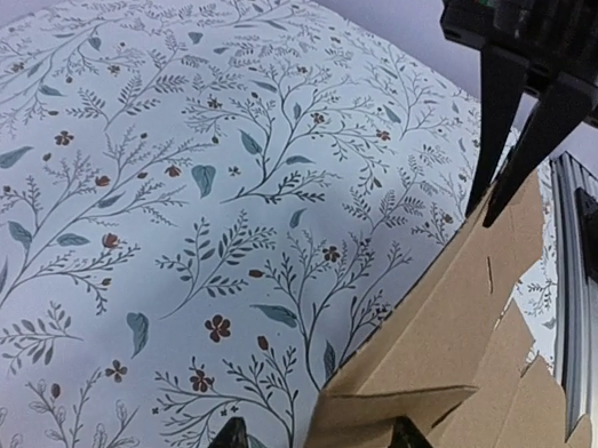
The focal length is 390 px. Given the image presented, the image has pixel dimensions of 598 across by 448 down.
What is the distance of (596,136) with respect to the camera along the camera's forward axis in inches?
22.20

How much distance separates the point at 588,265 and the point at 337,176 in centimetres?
35.5

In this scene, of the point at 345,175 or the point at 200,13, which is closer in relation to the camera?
the point at 345,175

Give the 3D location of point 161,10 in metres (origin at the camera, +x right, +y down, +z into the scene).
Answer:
(-0.180, -0.277, 0.435)

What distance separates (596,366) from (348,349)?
0.988 feet

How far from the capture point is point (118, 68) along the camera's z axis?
345 millimetres

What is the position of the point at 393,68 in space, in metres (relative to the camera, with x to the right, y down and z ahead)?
(0.137, -0.230, 0.529)

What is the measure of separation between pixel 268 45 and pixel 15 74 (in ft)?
0.971

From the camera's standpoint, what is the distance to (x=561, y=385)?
0.287 meters

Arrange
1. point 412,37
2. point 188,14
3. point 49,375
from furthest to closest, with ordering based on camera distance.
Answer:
point 412,37 > point 188,14 > point 49,375

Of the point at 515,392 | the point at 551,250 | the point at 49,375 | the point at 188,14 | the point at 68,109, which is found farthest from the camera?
the point at 188,14

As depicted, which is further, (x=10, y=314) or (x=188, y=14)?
(x=188, y=14)

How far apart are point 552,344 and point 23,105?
54.4 cm

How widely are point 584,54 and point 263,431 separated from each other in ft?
0.738

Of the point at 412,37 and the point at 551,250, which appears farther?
the point at 412,37

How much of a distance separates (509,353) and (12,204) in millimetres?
404

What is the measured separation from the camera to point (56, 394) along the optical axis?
17.5cm

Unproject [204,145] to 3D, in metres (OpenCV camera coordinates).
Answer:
(-0.080, -0.066, 0.317)

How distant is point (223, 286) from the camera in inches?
9.81

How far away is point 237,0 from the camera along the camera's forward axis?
1.677ft

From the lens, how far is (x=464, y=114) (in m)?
0.521

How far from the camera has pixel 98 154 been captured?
0.277 metres

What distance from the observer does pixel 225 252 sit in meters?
0.265
